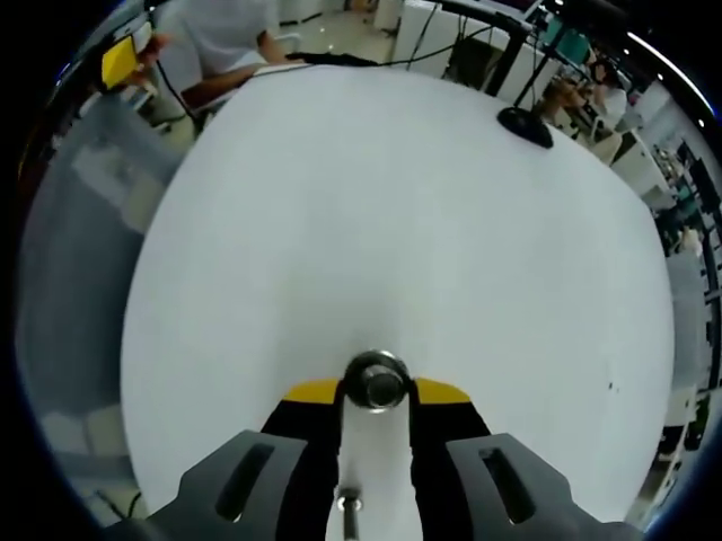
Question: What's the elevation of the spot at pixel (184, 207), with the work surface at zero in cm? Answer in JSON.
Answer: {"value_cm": 0.0}

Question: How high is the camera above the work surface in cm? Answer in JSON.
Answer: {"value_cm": 17.1}

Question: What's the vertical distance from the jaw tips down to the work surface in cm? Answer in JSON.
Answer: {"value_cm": 3.4}

